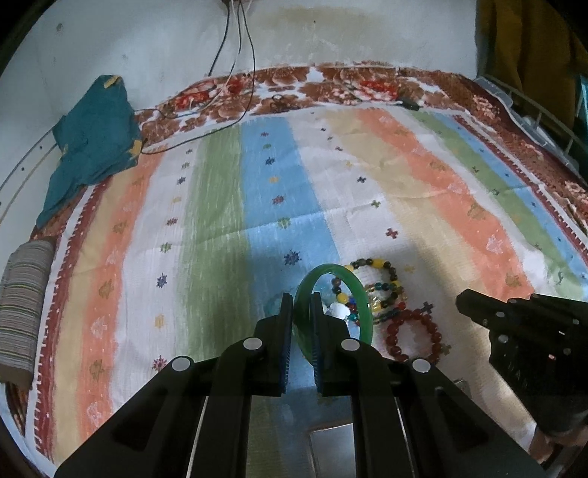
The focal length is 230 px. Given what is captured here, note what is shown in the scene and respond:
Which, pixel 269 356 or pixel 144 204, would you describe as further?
pixel 144 204

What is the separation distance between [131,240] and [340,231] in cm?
35.7

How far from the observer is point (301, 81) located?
69.5 centimetres

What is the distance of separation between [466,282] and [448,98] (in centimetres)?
84.7

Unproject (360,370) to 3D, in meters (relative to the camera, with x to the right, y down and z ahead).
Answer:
(0.021, 0.042, 0.063)

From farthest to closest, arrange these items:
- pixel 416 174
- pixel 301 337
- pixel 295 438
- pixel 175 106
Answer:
pixel 175 106, pixel 416 174, pixel 295 438, pixel 301 337

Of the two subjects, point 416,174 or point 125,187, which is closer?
point 416,174

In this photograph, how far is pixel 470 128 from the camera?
1.833ft

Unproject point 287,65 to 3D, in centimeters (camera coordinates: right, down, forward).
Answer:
(-3.1, -66.8, 70.8)

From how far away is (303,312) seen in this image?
0.392 feet

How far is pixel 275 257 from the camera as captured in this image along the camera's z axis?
303mm

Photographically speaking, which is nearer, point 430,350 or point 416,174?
point 430,350

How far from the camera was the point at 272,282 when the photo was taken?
28.0 centimetres

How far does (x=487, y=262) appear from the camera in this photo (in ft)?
0.86

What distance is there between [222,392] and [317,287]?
0.728 ft

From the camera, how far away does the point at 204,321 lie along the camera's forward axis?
24.8 cm

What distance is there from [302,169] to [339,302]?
0.851 ft

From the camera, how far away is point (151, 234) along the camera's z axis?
344mm

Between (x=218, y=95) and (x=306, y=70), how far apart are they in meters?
0.34

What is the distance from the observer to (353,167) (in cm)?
40.6

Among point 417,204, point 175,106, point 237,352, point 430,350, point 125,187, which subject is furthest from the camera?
point 175,106

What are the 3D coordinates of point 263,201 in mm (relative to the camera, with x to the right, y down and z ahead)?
(-49, -61, 369)

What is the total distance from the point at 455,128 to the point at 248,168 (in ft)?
2.11
